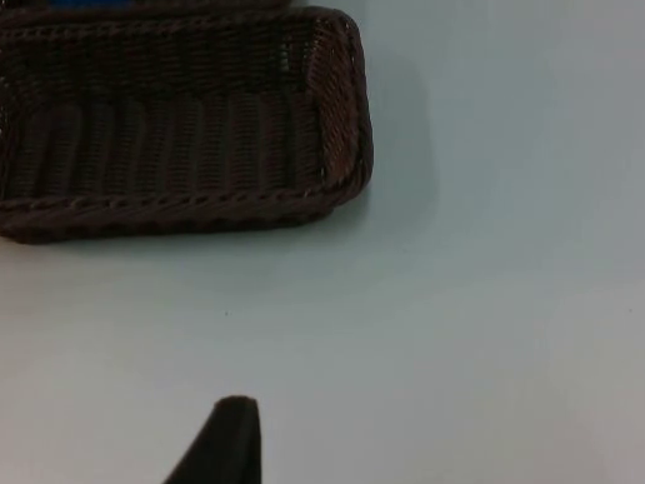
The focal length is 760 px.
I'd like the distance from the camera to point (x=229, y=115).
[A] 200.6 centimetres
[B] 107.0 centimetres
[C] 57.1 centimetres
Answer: [C]
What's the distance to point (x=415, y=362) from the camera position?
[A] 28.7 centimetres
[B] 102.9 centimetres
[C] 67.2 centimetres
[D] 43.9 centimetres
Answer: [D]
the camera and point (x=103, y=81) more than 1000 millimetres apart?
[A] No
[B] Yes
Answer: [A]
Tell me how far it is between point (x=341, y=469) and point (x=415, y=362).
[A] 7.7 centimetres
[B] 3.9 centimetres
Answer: [A]
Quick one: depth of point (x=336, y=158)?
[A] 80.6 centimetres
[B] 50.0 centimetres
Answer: [B]
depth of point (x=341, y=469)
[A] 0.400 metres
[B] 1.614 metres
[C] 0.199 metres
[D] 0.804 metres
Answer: [A]
